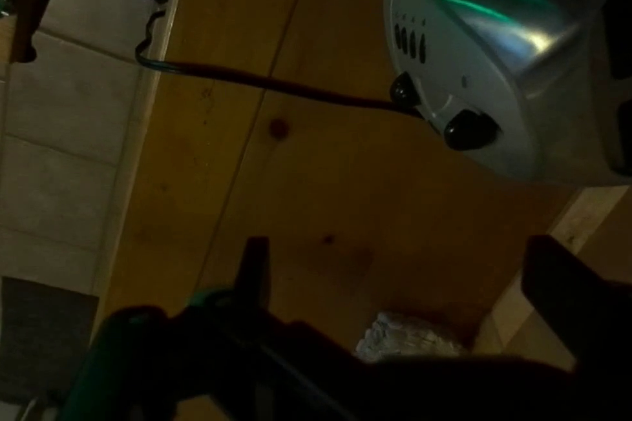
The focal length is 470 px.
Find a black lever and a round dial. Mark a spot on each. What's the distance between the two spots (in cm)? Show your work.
Black lever: at (472, 129), depth: about 25.3 cm
Round dial: at (405, 90), depth: about 29.8 cm
Offset across the image: about 4.1 cm
Depth offset = 29.8 - 25.3 = 4.5 cm
Distance = sqrt(offset across the image^2 + depth offset^2) = sqrt(4.1^2 + 4.5^2) = 6.1 cm
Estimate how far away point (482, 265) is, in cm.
51.0
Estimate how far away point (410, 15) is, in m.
0.269
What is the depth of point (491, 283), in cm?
52.4
